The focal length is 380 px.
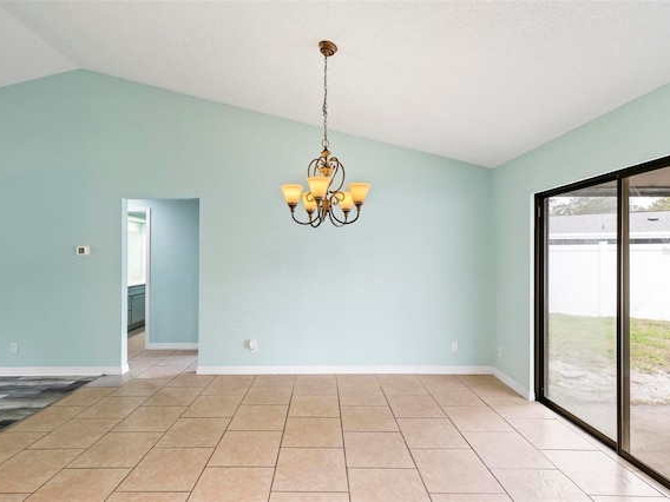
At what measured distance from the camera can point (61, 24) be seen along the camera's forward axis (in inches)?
129

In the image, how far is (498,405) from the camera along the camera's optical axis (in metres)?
3.57

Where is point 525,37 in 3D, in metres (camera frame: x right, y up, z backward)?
(1.06, 1.20, -2.14)

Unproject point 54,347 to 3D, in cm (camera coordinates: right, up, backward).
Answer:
(-330, -113, -437)

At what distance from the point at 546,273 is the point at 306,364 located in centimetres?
273

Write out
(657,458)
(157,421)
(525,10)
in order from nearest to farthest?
1. (525,10)
2. (657,458)
3. (157,421)

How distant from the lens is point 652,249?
247 cm

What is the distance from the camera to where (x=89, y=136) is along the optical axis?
4.39m

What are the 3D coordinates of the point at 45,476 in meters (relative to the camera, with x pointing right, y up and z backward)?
(-1.86, -1.45, -2.38)

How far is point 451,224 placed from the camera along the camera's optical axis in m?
4.49

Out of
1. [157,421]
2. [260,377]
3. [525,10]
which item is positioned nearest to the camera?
[525,10]

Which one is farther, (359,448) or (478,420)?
(478,420)

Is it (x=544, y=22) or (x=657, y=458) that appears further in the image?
(x=657, y=458)

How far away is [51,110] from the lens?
436 centimetres

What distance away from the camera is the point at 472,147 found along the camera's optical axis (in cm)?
398

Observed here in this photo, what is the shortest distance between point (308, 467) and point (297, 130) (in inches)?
136

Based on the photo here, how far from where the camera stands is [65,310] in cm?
437

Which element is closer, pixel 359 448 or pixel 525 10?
pixel 525 10

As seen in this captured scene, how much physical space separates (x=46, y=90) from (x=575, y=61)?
17.3ft

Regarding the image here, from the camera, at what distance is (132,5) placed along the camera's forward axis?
276cm

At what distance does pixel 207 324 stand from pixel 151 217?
234 centimetres

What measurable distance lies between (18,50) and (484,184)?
519 centimetres

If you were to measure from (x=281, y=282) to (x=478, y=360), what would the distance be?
2510 mm
